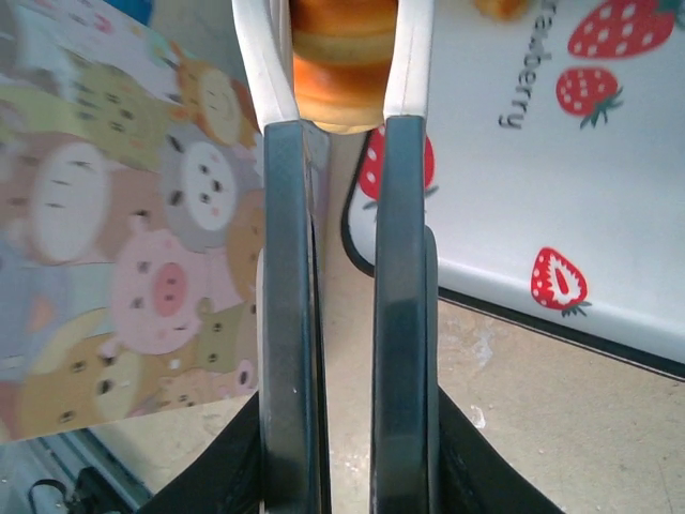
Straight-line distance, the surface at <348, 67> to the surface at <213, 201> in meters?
0.137 m
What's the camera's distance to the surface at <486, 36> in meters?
0.300 m
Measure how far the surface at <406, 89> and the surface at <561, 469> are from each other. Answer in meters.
0.250 m
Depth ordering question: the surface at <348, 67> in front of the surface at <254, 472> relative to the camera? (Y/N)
N
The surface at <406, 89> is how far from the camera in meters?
0.081 m
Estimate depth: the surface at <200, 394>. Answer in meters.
0.235 m
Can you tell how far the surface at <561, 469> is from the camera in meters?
0.240 m
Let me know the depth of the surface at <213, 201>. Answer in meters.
0.240 m
